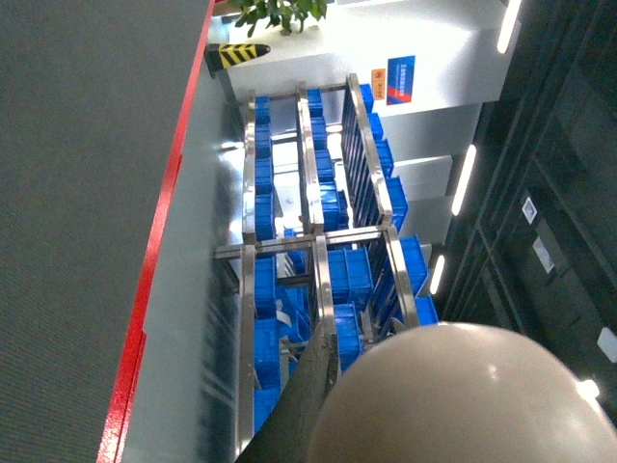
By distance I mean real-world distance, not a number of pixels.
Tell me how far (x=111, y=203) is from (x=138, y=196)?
50 millimetres

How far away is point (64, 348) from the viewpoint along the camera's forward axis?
25.7 cm

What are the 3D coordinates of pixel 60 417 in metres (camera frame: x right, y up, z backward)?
(-0.164, -0.114, -0.245)

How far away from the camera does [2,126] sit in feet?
0.79

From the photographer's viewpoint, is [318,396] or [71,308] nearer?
[318,396]

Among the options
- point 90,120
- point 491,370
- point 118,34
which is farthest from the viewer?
point 118,34

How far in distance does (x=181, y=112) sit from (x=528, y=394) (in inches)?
22.61

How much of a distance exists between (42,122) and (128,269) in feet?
0.45

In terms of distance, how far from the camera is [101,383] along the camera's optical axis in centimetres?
29.0

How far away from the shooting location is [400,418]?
7.4cm

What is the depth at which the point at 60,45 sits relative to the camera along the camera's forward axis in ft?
1.11

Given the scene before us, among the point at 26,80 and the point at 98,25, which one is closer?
the point at 26,80

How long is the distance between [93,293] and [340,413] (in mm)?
276

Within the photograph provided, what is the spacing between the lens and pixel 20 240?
9.24 inches

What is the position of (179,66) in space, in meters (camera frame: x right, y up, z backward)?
(-0.203, 0.256, -0.570)

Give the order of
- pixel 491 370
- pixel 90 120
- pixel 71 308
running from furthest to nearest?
pixel 90 120
pixel 71 308
pixel 491 370

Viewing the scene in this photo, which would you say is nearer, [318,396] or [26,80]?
[318,396]

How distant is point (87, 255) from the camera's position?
294mm

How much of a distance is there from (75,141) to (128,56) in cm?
16.7

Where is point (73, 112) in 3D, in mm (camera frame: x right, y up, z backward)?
(-194, 101, -306)

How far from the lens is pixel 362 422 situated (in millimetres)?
79

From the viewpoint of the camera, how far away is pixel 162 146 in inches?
18.23
